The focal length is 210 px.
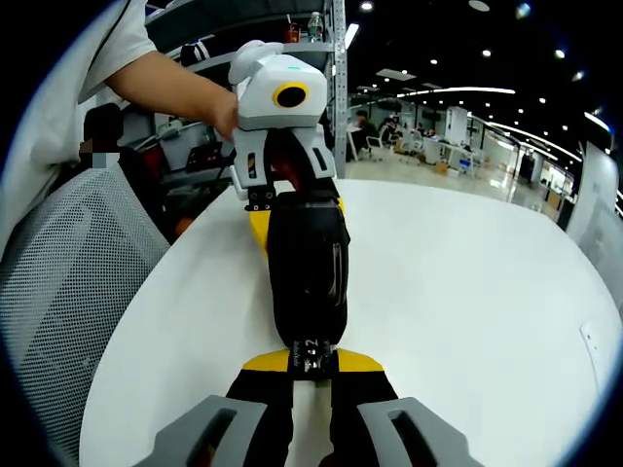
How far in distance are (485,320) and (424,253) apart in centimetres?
11.5

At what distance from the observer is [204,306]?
0.17 m

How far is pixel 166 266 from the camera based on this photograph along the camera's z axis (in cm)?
21.1

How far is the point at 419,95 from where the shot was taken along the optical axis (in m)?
3.94

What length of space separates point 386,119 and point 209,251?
18.829ft

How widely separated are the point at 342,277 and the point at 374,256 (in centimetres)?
12.5

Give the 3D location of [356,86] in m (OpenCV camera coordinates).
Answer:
(1.064, -4.127, 4.076)

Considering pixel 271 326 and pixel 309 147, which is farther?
pixel 309 147

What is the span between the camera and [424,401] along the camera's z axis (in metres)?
0.09

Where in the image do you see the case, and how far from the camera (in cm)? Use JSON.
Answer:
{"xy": [309, 268], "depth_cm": 11.2}

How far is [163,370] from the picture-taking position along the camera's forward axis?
4.16 inches

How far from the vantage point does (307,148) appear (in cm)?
19.1

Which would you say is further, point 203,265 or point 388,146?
point 388,146

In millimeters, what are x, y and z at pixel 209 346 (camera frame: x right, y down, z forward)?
(-83, 80, 133)

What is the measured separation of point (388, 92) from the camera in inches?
162.26

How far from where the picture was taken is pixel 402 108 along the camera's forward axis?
4.26 meters

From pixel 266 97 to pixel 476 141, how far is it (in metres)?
5.77

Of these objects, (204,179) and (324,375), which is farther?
(204,179)
